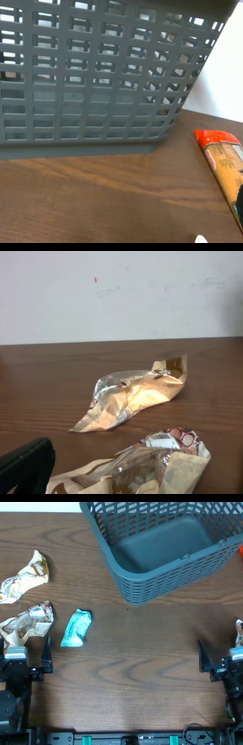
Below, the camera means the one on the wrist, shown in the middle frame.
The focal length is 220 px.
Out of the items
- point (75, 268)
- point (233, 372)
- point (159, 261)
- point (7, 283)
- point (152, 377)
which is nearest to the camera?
point (152, 377)

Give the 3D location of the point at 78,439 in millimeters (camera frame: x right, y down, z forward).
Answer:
(-62, 99, 336)

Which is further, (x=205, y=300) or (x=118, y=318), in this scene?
(x=118, y=318)

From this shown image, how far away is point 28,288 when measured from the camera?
2.055 feet

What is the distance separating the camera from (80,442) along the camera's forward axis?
330 mm

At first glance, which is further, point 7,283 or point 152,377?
point 7,283

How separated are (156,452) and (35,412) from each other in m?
0.25

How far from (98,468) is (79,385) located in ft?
0.71

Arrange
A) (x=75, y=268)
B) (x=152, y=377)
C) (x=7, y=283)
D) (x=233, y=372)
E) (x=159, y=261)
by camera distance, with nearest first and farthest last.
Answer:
(x=152, y=377)
(x=233, y=372)
(x=159, y=261)
(x=75, y=268)
(x=7, y=283)

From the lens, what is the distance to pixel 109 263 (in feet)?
1.79

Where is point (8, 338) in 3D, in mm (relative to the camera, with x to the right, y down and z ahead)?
(-336, -103, 724)

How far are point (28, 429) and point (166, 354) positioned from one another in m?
0.33

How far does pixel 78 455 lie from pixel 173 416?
15.0 centimetres

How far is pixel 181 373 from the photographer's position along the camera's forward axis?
0.34m

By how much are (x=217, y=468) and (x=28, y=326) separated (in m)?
0.64

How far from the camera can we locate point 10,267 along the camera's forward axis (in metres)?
0.61

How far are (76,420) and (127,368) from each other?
17.5 centimetres

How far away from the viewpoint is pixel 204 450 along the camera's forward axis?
23.2 centimetres

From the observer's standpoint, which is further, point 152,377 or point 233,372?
point 233,372

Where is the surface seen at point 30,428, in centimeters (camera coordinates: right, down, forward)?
(-14.3, 9.0, 37.5)

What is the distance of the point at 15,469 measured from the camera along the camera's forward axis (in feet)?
0.25

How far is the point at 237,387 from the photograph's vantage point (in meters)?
0.37

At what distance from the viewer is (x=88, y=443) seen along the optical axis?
326mm
